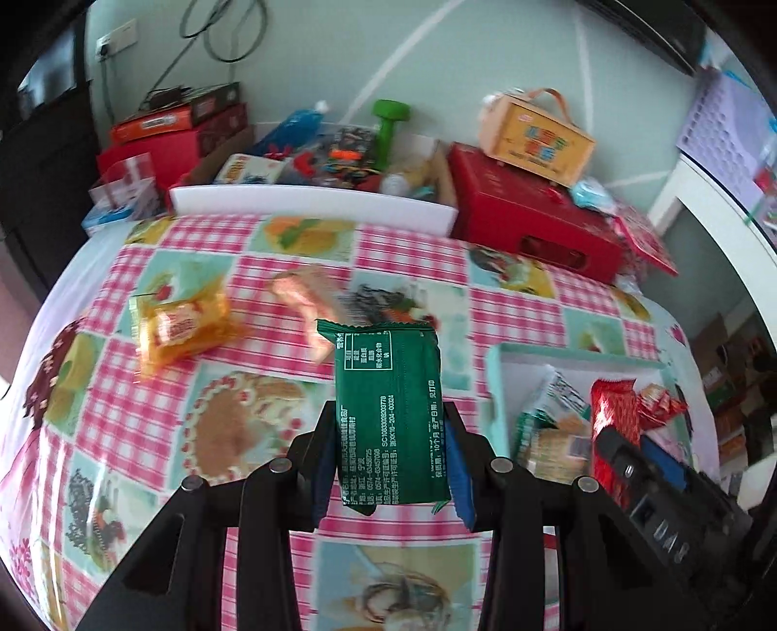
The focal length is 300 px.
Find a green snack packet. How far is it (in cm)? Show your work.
Position in the image: (387, 367)
Endpoints: (337, 416), (442, 402)
Size in the image = √((442 - 337)² + (416 - 402)²) = 106 px
Actual size ≈ 3.8 cm
Distance = focal length · actual size / size in the image = 300 · 3.8 / 106 = 10.8 cm
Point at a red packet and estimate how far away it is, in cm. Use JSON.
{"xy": [630, 224], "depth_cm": 42.7}
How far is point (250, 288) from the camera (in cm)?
26.9
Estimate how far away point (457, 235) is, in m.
0.439
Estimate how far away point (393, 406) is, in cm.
10.4
